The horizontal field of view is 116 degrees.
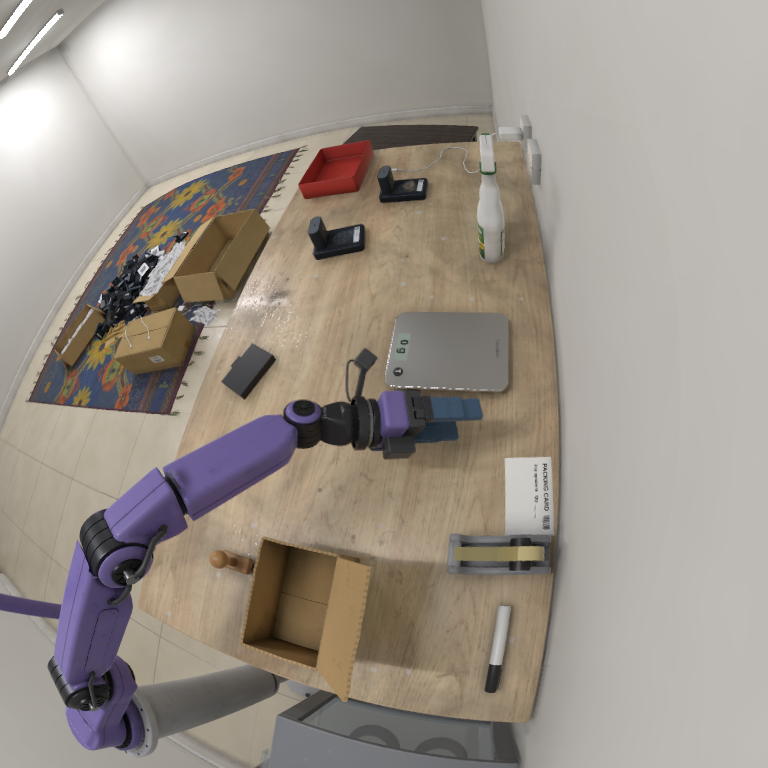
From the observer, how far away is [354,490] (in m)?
0.61

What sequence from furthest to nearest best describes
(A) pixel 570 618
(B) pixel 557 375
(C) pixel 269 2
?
1. (C) pixel 269 2
2. (B) pixel 557 375
3. (A) pixel 570 618

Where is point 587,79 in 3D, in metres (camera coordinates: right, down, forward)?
(0.227, -0.340, 0.281)

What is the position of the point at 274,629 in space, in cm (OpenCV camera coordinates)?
(-17.7, 39.7, 50.5)

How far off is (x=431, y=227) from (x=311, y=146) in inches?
129.82

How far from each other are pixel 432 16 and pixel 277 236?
3.10 metres

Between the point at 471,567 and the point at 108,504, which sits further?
the point at 108,504

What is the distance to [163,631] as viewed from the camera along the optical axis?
133.1 cm

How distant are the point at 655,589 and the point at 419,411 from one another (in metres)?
0.33

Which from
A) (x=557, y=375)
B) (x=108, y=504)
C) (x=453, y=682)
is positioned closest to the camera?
(x=453, y=682)

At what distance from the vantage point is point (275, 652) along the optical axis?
42.0 centimetres

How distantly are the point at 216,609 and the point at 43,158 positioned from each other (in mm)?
5111

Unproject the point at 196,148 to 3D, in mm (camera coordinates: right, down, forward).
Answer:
(-2351, -2953, 3691)

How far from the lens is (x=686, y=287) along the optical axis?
0.571ft

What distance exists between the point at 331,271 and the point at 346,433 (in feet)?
1.80

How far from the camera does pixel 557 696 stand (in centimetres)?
30.3

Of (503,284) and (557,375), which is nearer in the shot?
(557,375)

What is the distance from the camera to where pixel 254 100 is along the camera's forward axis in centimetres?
311.8

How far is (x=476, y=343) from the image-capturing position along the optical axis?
26.39 inches

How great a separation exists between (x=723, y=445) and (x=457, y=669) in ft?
1.60

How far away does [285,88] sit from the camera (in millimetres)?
2988

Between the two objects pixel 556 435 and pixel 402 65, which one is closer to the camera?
pixel 556 435

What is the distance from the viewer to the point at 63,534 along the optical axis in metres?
1.72
